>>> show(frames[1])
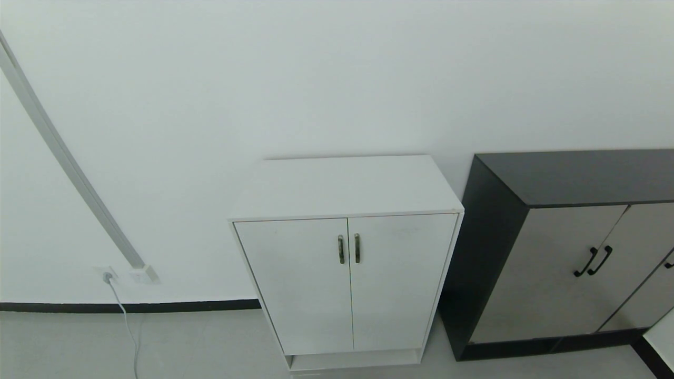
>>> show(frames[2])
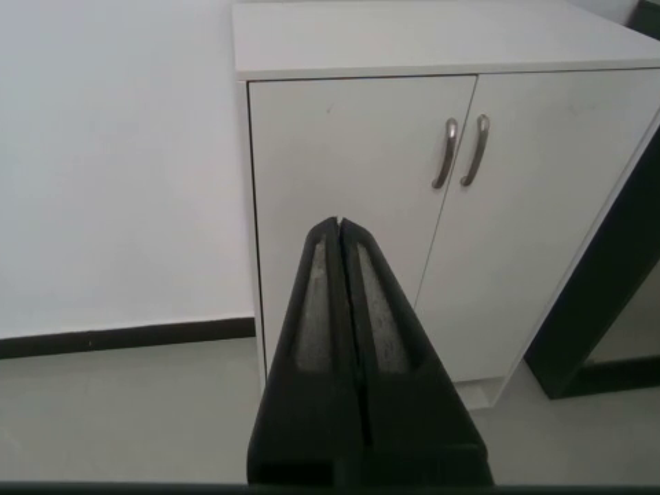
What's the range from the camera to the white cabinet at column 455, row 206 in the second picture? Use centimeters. 63.3 cm
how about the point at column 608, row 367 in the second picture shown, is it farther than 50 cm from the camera yes
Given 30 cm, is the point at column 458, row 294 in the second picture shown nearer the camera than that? no
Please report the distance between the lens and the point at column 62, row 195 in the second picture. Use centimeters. 82.1 cm
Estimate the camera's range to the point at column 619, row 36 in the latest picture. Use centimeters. 61.8 cm
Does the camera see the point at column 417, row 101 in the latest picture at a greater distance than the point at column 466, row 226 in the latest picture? no
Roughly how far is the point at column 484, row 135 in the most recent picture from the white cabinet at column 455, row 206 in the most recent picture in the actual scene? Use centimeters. 11.2 cm
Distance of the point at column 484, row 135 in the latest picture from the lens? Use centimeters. 55.3 cm
